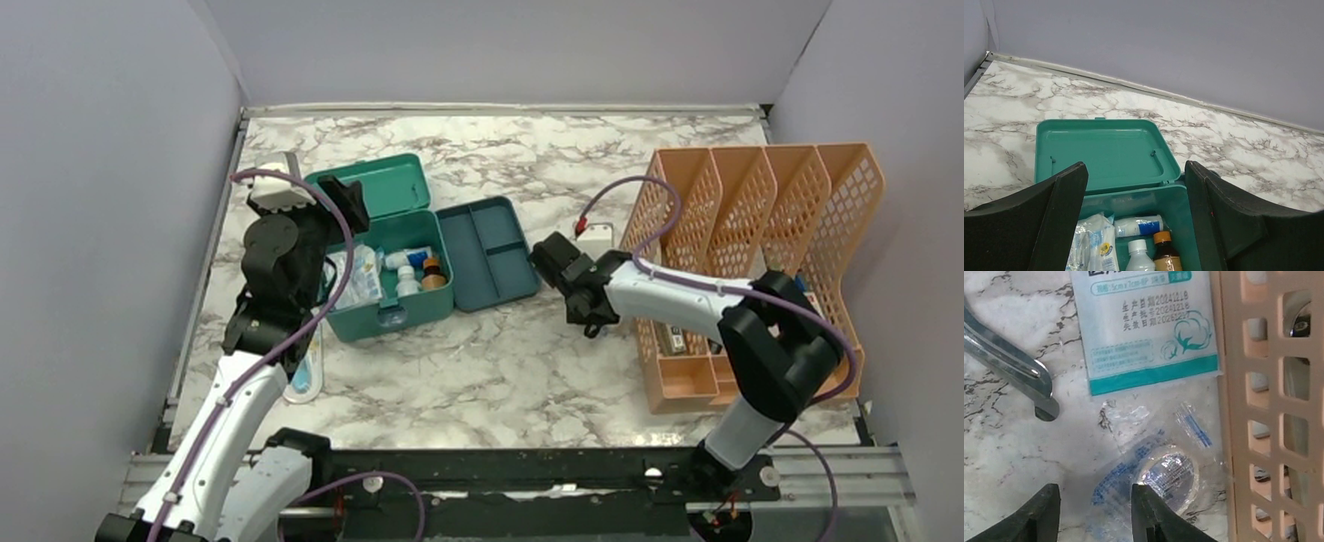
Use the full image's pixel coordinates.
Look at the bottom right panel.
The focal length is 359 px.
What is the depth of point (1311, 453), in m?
0.120
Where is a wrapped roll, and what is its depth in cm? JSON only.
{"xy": [1169, 471], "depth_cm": 17.3}
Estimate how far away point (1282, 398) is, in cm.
12.8
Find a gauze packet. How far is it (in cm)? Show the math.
Position in the image: (1152, 309)
Edge pixels: (1077, 311), (1211, 287)
Size in pixels = √((1211 - 1077)² + (311 - 287)²) = 136 px
Physical size ≈ 5.8 cm
Distance = focal length × physical size / size in pixels = 359 × 5.8 / 136 = 15.3 cm
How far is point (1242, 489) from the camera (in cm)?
17.3
